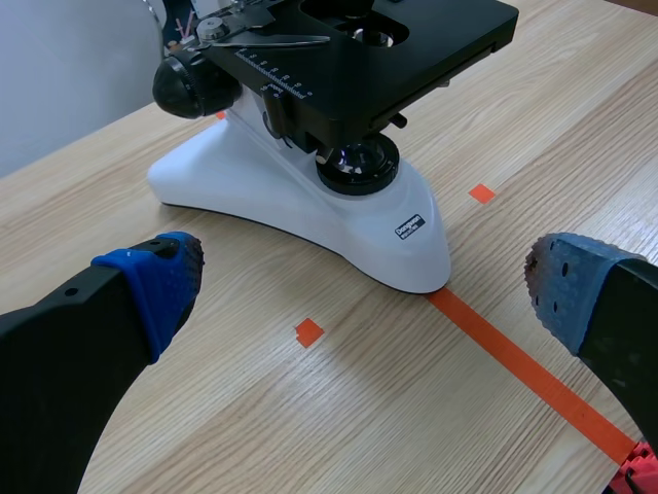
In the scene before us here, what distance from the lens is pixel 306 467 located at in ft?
0.88

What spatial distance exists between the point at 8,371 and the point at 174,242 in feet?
0.15

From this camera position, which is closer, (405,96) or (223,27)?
(405,96)

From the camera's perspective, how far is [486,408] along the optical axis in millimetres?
280

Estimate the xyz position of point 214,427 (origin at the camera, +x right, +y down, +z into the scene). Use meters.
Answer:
(-0.084, 0.124, 0.287)

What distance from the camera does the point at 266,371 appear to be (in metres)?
0.31

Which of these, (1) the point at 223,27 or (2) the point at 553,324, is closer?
(2) the point at 553,324

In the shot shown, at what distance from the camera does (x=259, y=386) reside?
0.989ft

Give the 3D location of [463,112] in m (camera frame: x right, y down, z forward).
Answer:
(0.150, -0.163, 0.463)

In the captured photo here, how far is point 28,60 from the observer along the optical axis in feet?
3.52

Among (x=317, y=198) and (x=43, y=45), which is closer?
(x=317, y=198)

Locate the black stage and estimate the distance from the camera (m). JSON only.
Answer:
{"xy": [380, 53], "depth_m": 0.210}

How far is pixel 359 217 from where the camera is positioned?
30.2 cm

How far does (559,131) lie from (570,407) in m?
0.30

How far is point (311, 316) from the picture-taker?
1.086ft

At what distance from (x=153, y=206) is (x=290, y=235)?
153 mm

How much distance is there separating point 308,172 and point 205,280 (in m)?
0.14

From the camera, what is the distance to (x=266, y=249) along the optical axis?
1.222ft
